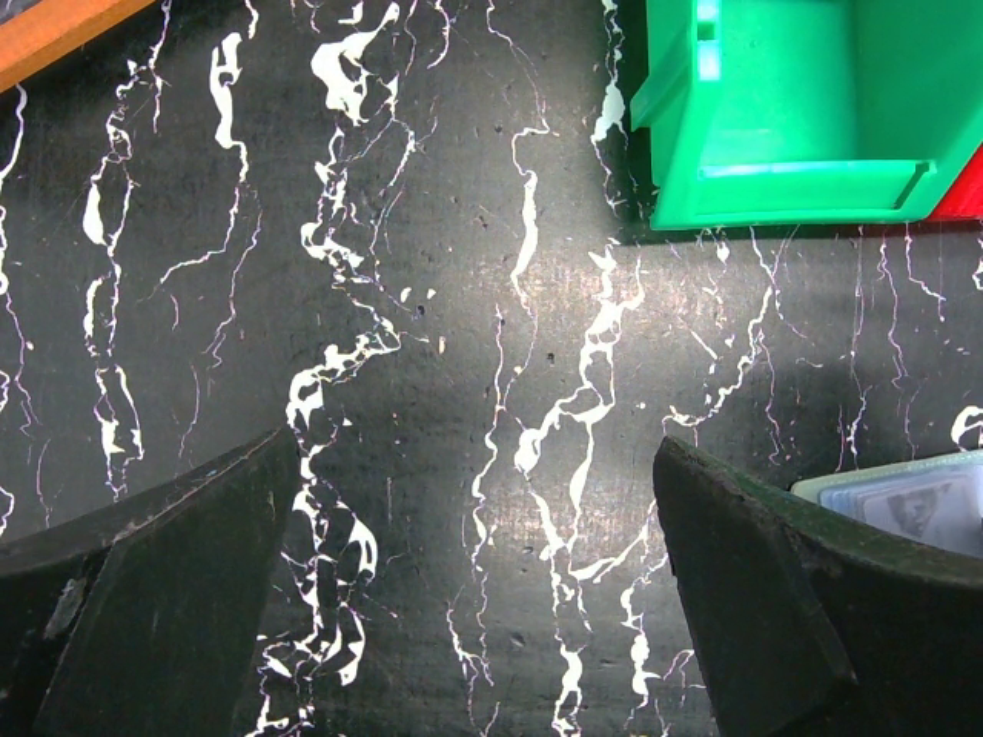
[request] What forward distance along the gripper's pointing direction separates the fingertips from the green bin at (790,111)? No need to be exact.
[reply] 196 mm
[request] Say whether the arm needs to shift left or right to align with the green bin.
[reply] right
